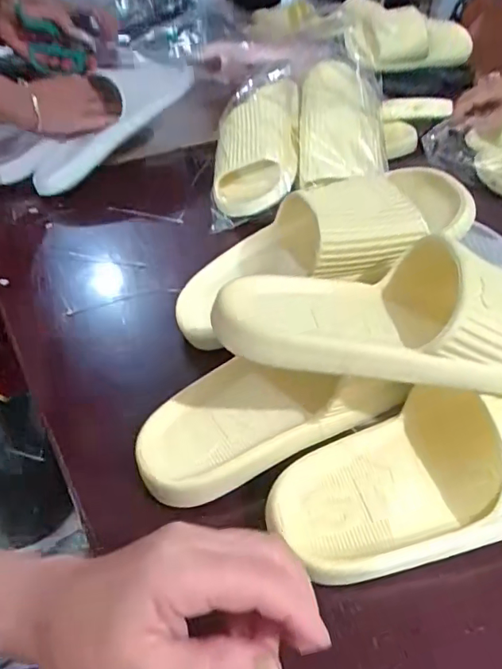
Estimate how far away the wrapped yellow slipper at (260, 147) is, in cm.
65.0
